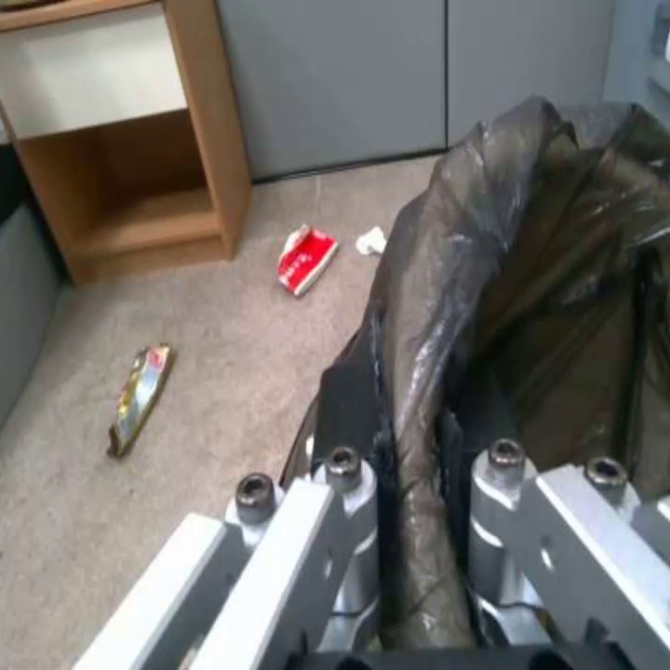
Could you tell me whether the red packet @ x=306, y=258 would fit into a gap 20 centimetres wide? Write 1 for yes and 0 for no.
1
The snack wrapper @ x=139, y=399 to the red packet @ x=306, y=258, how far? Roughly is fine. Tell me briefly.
Just about 40 centimetres.
